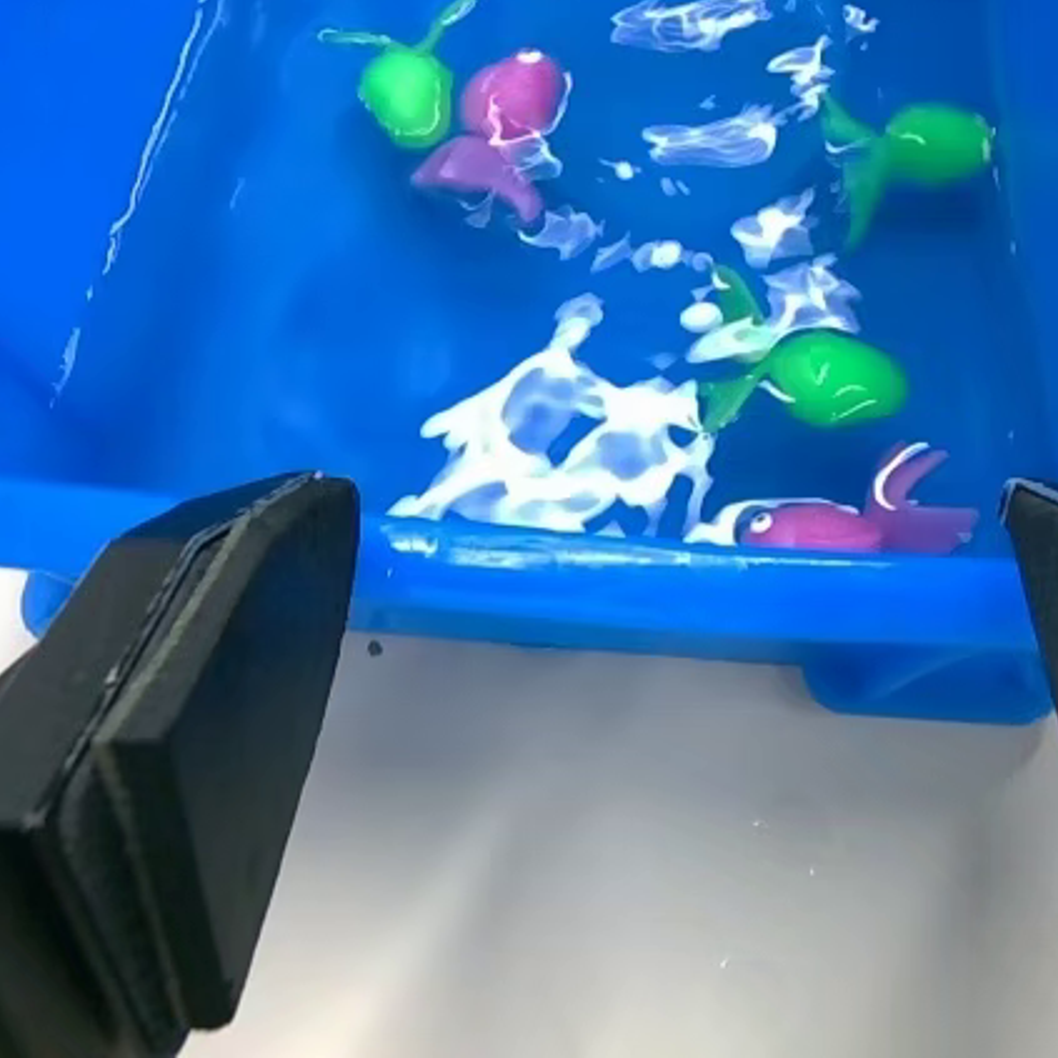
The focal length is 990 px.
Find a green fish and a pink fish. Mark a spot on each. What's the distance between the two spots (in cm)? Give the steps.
Green fish: pixel (931, 143), depth ≈ 18.1 cm
Pink fish: pixel (463, 163), depth ≈ 18.5 cm
Offset in the image plane ≈ 8.7 cm
Depth offset = 18.5 − 18.1 = 0.4 cm
Total distance = √(offset in the image plane² + depth offset²) = √(8.7² + 0.4²) = 8.7 cm
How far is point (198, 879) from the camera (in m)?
0.06
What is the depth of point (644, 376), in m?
0.17
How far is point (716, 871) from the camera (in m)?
0.16
